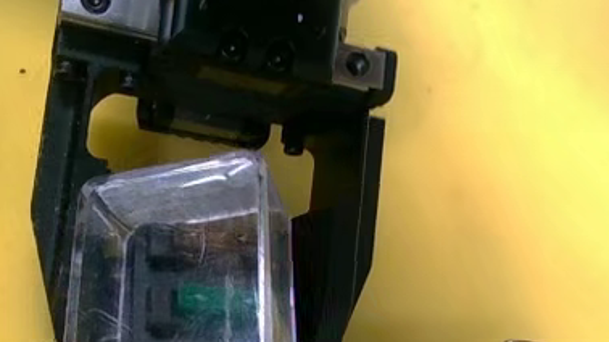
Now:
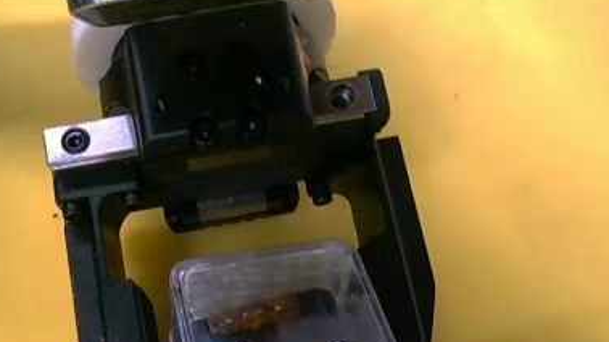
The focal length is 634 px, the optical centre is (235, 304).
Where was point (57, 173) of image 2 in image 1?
[63, 24]
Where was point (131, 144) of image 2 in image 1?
[148, 26]
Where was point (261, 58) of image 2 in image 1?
out of view
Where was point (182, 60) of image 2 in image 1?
out of view
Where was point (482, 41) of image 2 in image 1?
[465, 45]
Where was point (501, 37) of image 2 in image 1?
[482, 49]
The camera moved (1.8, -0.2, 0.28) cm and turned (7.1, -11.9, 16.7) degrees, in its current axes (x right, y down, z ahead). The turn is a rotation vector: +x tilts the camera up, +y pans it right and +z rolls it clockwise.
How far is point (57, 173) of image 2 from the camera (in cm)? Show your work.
Match in image 1: (63, 24)
Lens distortion: small
With the camera's turn undone = (63, 24) rotated by (-7.1, 11.9, -16.7) degrees = (146, 159)
Parallax in x = 146 − 57 = 89 px
Pixels from centre = 146 − 235 = -89 px
Depth = (focal length × move right − pixels from centre × move ahead) ÷ parallax = (634 × 1.8 − (-89) × 0.28) ÷ 89 = (1141.2 − (-24.92)) ÷ 89 = 1166.12 ÷ 89 = 13.1 cm
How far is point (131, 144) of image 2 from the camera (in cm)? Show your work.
Match in image 1: (148, 26)
Lens distortion: small
With the camera's turn undone = (148, 26) rotated by (-7.1, 11.9, -16.7) degrees = (219, 134)
Parallax in x = 219 − 131 = 88 px
Pixels from centre = 219 − 235 = -16 px
Depth = (focal length × move right − pixels from centre × move ahead) ÷ parallax = (634 × 1.8 − (-16) × 0.28) ÷ 88 = (1141.2 − (-4.48)) ÷ 88 = 1145.68 ÷ 88 = 13.0 cm
